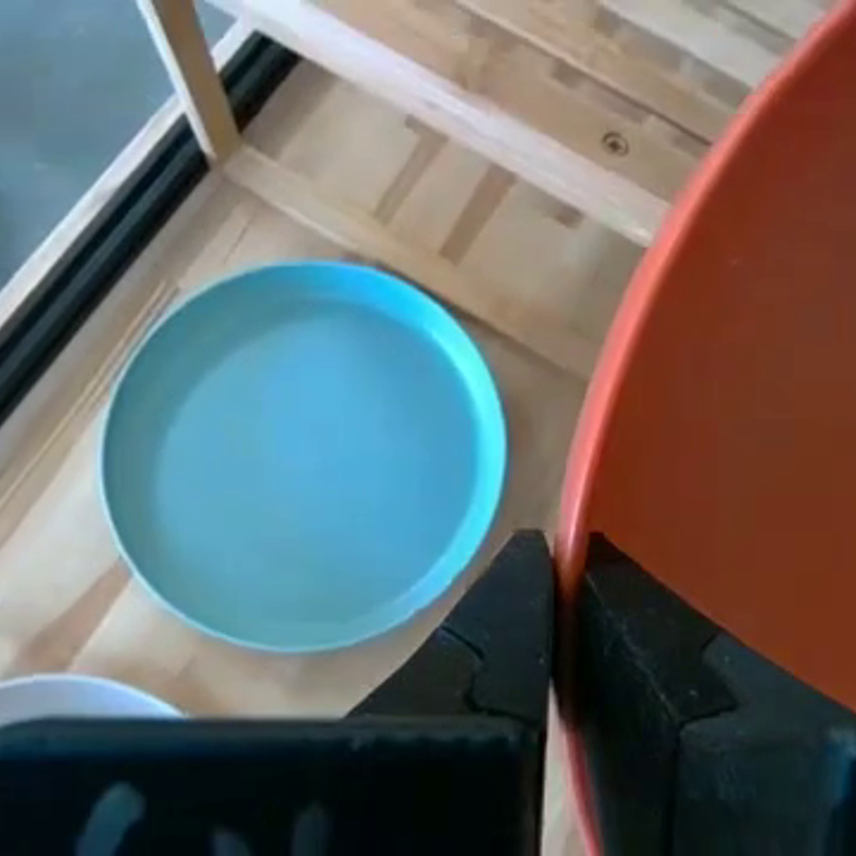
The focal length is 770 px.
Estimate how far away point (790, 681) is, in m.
0.066
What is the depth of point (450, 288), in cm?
40.3
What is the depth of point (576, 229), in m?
0.424
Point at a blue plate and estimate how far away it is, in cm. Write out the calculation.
Pixel: (303, 455)
Edges: (101, 456), (505, 456)
Span in pixels = 505 - 101 = 404 px
True span: about 18.8 cm
Depth = focal length * true span / span in pixels = 770 * 18.8 / 404 = 35.8 cm
